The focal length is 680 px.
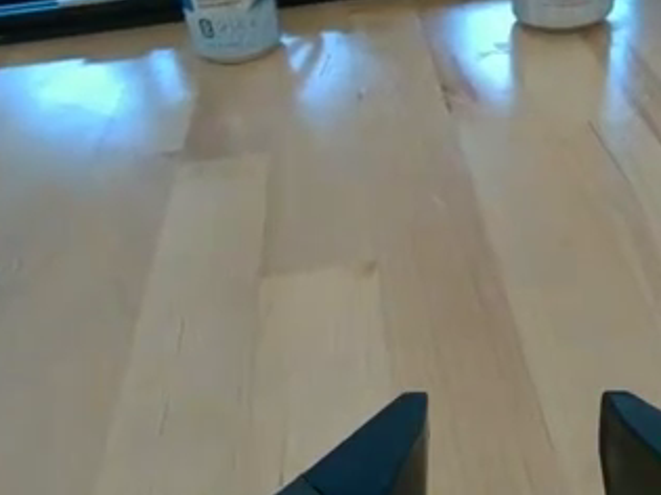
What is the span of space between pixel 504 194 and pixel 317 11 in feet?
0.866

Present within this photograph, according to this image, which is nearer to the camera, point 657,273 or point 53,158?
point 657,273

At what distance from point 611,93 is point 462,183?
114 millimetres

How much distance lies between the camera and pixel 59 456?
0.233 m

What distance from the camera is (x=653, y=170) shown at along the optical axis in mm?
294

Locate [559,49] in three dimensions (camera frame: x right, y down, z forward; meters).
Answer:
(0.138, -0.120, 0.403)

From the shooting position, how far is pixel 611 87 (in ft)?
1.173

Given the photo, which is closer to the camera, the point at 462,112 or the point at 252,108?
the point at 462,112

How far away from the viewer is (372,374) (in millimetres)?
233

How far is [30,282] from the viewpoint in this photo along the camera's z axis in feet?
1.015

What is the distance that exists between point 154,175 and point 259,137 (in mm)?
56

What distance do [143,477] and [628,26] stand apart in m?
0.380

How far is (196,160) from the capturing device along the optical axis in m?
0.366

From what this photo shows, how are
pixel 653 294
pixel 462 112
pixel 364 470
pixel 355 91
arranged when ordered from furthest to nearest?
1. pixel 355 91
2. pixel 462 112
3. pixel 653 294
4. pixel 364 470

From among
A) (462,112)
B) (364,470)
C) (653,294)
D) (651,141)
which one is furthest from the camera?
(462,112)

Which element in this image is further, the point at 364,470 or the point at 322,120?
the point at 322,120

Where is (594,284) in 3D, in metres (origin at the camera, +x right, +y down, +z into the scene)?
(0.100, 0.014, 0.245)

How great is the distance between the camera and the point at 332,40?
0.458m

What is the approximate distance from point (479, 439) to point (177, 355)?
4.58 inches

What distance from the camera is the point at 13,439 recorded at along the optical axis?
0.795 feet

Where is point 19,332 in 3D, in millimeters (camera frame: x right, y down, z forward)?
(-118, 34, 285)

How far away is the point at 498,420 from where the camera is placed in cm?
20.8

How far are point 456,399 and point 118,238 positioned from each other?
0.179m
